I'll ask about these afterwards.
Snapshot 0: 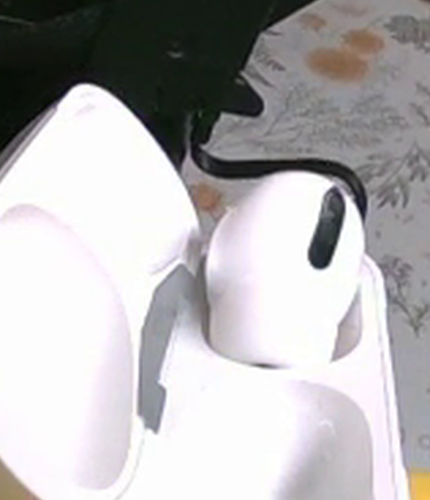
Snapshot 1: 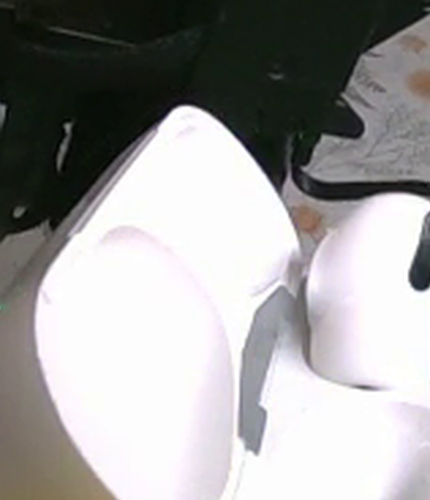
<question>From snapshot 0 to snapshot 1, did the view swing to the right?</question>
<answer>no</answer>
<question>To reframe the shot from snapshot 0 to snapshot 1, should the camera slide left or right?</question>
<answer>left</answer>
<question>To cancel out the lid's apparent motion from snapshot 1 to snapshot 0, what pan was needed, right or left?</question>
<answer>left</answer>
